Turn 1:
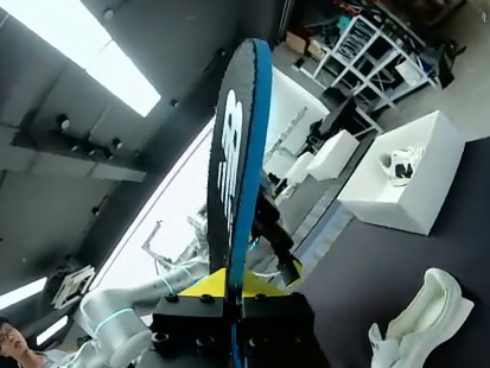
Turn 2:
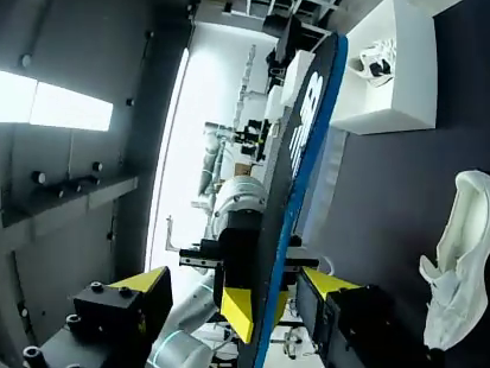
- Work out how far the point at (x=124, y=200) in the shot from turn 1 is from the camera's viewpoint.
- 4.9 m
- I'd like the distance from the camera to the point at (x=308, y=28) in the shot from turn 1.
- 3.3 m
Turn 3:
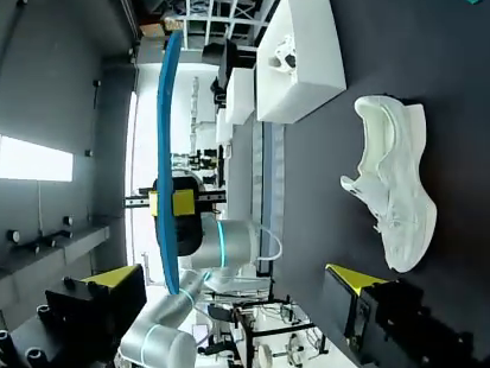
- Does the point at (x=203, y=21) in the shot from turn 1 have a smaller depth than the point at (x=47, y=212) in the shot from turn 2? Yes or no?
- no
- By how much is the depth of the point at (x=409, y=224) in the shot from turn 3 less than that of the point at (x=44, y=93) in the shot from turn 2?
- 0.9 m
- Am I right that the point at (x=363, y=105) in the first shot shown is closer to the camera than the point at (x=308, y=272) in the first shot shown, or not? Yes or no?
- no
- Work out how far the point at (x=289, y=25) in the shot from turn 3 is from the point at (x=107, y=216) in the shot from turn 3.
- 5.0 m
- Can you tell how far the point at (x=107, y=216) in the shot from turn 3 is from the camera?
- 4.5 m
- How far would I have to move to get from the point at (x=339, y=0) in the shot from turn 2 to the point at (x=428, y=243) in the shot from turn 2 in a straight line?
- 4.2 m
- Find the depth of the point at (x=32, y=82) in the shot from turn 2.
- 1.0 m
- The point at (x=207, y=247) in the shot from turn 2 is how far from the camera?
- 0.2 m
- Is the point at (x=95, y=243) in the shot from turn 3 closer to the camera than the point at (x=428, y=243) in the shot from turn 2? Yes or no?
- no
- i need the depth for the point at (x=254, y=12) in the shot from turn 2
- 4.1 m
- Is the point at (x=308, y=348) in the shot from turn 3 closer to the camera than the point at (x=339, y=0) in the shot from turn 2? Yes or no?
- yes
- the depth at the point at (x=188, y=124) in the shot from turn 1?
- 4.9 m
